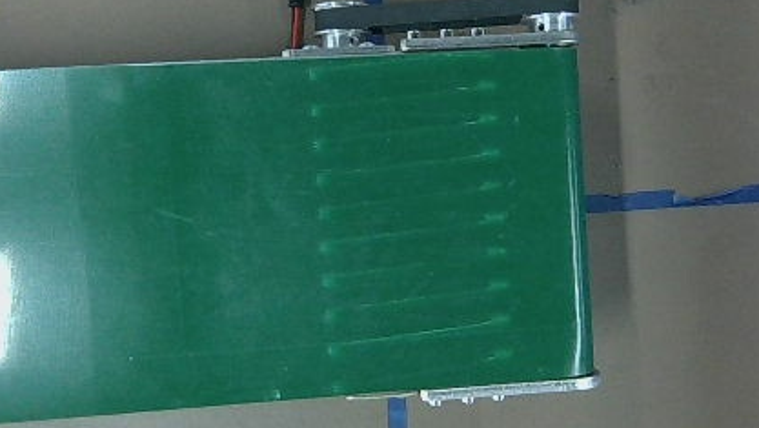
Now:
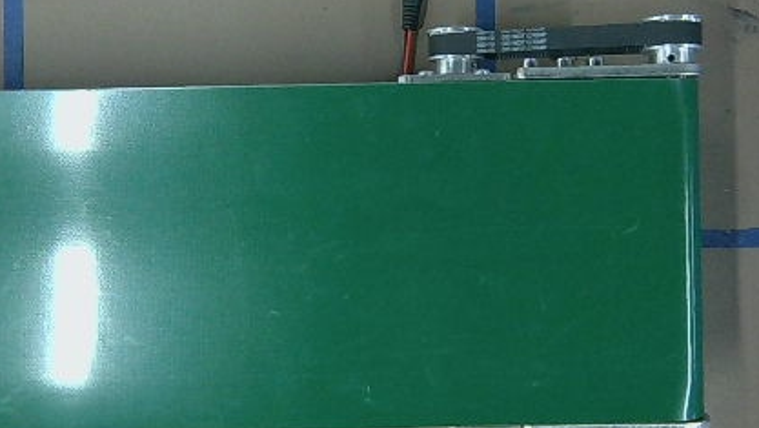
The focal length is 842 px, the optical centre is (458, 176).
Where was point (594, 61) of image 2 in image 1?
[476, 31]
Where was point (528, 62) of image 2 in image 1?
[412, 34]
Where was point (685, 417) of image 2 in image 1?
[576, 373]
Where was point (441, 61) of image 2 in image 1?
[327, 35]
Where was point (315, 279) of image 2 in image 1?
[206, 257]
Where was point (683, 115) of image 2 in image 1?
[564, 82]
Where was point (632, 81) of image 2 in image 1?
[513, 50]
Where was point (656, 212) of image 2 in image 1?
[541, 176]
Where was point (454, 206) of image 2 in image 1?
[343, 179]
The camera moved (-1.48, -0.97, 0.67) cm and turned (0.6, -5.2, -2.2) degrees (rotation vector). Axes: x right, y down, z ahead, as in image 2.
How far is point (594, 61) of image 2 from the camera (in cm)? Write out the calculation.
In image 1: (476, 31)
Lens distortion: small
Corrected for the turn = (476, 31) rotated by (-0.6, 5.2, 2.2) degrees = (558, 41)
Shift in x = 558 − 594 = -36 px
Pixels from centre = 558 − 458 = 100 px
Depth = (focal length × move right − pixels from centre × move ahead) ÷ shift = (842 × (-1.48) − 100 × 0.67) ÷ (-36) = (-1246.16 − 67) ÷ (-36) = -1313.16 ÷ (-36) = 36.5 cm
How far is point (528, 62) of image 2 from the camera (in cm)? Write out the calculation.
In image 1: (412, 34)
Lens distortion: small
Corrected for the turn = (412, 34) rotated by (-0.6, 5.2, 2.2) degrees = (494, 43)
Shift in x = 494 − 528 = -34 px
Pixels from centre = 494 − 458 = 36 px
Depth = (focal length × move right − pixels from centre × move ahead) ÷ shift = (842 × (-1.48) − 36 × 0.67) ÷ (-34) = (-1246.16 − 24.12) ÷ (-34) = -1270.28 ÷ (-34) = 37.4 cm
